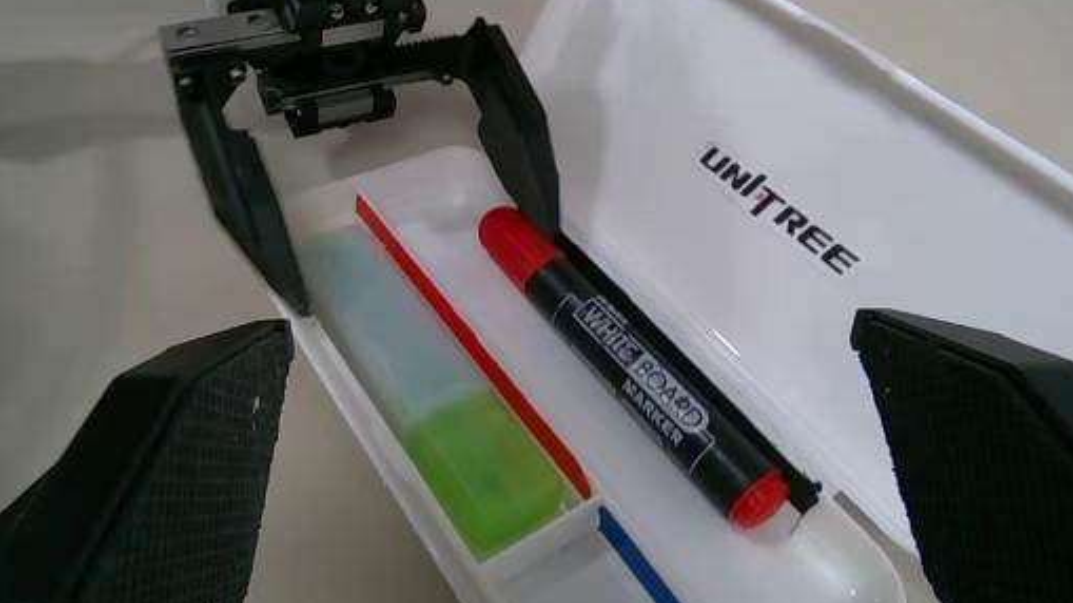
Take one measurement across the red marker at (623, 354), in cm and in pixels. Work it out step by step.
Physical span: about 12.5 cm
Edge pixels: (492, 212), (772, 516)
Apparent span = sqrt((772 - 492)^2 + (516 - 212)^2) = 413 px
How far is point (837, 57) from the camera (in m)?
0.231
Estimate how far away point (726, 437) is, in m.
0.213
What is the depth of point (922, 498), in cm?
8.7
